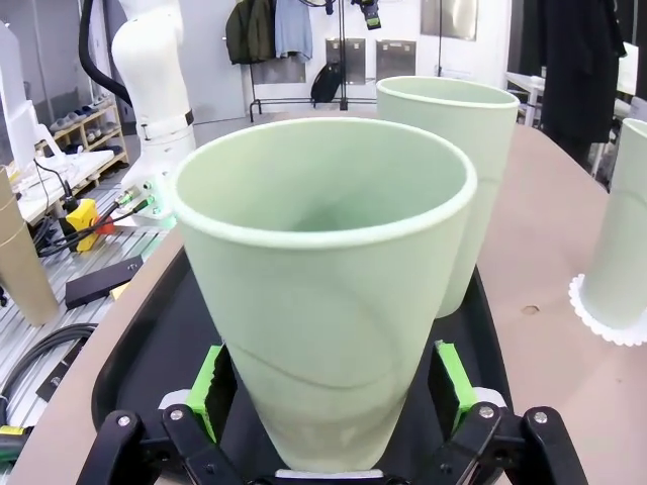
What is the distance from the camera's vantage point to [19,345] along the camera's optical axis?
1.361ft

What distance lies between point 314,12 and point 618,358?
3964 mm

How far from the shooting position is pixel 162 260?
0.33 metres

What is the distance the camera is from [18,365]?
370 mm

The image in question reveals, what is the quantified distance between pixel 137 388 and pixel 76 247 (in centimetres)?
54.8

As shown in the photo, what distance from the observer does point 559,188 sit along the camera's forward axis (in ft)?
1.46

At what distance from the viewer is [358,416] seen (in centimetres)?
10.9

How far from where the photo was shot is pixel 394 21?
317.8cm

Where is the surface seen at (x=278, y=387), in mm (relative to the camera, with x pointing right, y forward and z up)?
(-13, 100, -39)

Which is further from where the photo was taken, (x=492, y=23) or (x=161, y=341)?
(x=492, y=23)

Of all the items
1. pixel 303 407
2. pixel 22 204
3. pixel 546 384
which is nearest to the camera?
pixel 303 407

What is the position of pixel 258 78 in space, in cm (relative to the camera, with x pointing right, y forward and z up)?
(-74.4, 371.1, 193.3)

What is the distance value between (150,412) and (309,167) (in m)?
0.18

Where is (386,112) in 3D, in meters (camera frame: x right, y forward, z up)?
(0.034, 0.189, 0.076)

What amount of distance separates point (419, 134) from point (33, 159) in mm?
1008

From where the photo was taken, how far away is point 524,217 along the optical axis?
0.38 meters

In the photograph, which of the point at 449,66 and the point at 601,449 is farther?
the point at 449,66

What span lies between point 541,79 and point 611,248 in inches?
125.00

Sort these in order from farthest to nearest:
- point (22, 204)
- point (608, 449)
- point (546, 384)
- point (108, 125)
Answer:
1. point (108, 125)
2. point (22, 204)
3. point (546, 384)
4. point (608, 449)

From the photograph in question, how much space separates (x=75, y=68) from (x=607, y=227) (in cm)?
416.8

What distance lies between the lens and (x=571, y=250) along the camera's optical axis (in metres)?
0.33

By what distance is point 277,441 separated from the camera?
0.457ft

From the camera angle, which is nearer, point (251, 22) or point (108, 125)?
point (108, 125)
